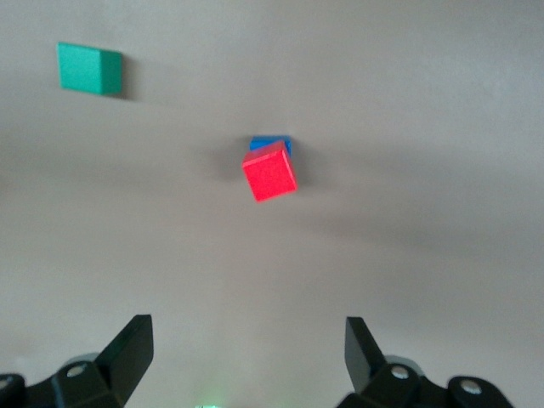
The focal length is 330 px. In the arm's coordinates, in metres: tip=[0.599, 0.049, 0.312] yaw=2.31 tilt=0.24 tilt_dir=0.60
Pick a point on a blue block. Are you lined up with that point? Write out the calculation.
Blue block: at (259, 143)
Where the gripper would land: (268, 191)
Error right in the picture ≈ -0.013 m
Error up in the picture ≈ 0.045 m
Picture right, in the arm's axes = (cos(yaw), sin(yaw)) = (cos(2.31), sin(2.31)) = (-0.674, 0.739)
Picture up, in the arm's axes = (-sin(yaw), cos(yaw)) = (-0.739, -0.674)
Move = error right × picture right + error up × picture up = -0.013 × (-0.674, 0.739) + 0.045 × (-0.739, -0.674) = (-0.024, -0.040) m
Target = tip + move = (0.599, 0.049) + (-0.024, -0.040) = (0.575, 0.009) m
Length of the move = √((-0.024)² + (-0.040)²) = 0.047 m
Lined up (within 0.02 m)? 0.047 ≥ 0.02, so no
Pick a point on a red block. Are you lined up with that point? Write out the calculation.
Red block: at (269, 172)
Where the gripper would land: (268, 191)
Error right in the picture ≈ 0.000 m
Error up in the picture ≈ 0.023 m
Picture right, in the arm's axes = (cos(yaw), sin(yaw)) = (cos(2.31), sin(2.31)) = (-0.674, 0.739)
Picture up, in the arm's axes = (-sin(yaw), cos(yaw)) = (-0.739, -0.674)
Move = error right × picture right + error up × picture up = 0.000 × (-0.674, 0.739) + 0.023 × (-0.739, -0.674) = (-0.017, -0.016) m
Target = tip + move = (0.599, 0.049) + (-0.017, -0.016) = (0.582, 0.033) m
Length of the move = √((-0.017)² + (-0.016)²) = 0.023 m
Lined up (within 0.02 m)? 0.023 ≥ 0.02, so no
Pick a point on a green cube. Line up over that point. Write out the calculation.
Green cube: at (89, 69)
Where the gripper would land: (268, 191)
Error right in the picture ≈ -0.201 m
Error up in the picture ≈ 0.131 m
Picture right, in the arm's axes = (cos(yaw), sin(yaw)) = (cos(2.31), sin(2.31)) = (-0.674, 0.739)
Picture up, in the arm's axes = (-sin(yaw), cos(yaw)) = (-0.739, -0.674)
Move = error right × picture right + error up × picture up = -0.201 × (-0.674, 0.739) + 0.131 × (-0.739, -0.674) = (0.039, -0.237) m
Target = tip + move = (0.599, 0.049) + (0.039, -0.237) = (0.638, -0.188) m
Length of the move = √(0.039² + (-0.237)²) = 0.240 m
Lined up before moving (within 0.02 m)? 0.240 ≥ 0.02, so no
